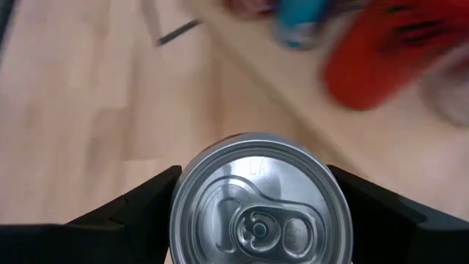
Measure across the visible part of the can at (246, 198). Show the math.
Real size ≈ 5.6 cm
Opposite edges: (173, 198), (344, 198)
Apparent size = 344 − 173 = 171 px
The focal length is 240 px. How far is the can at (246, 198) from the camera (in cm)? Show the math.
Distance = focal length × real size ÷ apparent size = 240 × 5.6 ÷ 171 = 7.9 cm
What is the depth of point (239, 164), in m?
0.081
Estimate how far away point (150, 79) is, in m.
0.369
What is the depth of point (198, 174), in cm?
7.9
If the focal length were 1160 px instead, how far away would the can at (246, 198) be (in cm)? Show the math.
Distance = focal length × real size ÷ apparent size = 1160 × 5.6 ÷ 171 = 38.0 cm
